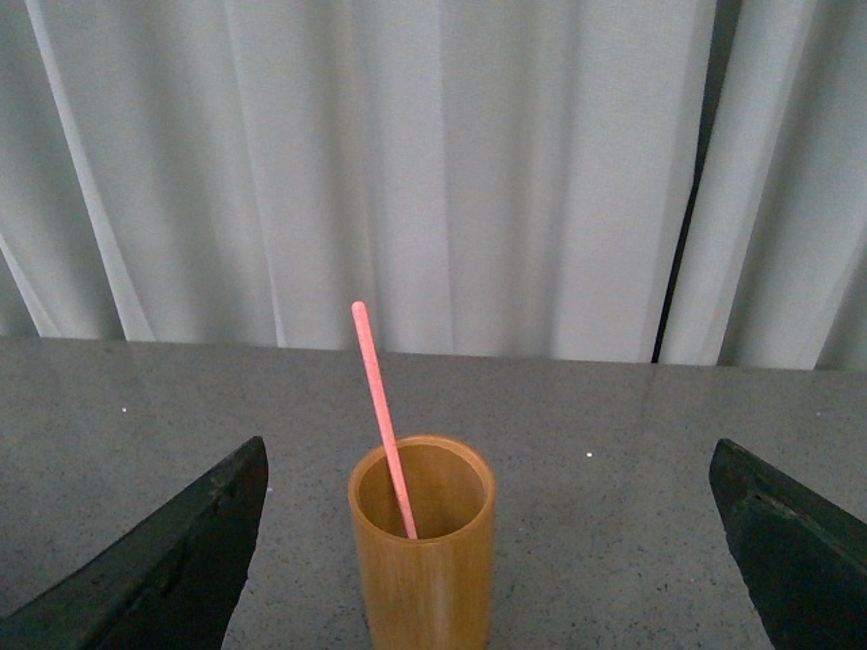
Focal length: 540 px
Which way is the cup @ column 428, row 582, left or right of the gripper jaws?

left

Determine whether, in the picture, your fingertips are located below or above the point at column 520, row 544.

above

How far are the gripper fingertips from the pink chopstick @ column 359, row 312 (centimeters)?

about 21.4 centimeters

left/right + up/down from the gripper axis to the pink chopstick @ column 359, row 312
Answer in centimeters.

5.1 centimeters to the left, then 7.4 centimeters down

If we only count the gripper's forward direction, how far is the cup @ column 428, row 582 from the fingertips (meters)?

about 0.094 meters

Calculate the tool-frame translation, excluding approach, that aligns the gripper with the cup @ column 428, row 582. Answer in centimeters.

1.1 centimeters to the left, then 17.4 centimeters down

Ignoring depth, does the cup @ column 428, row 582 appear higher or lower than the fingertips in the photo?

lower

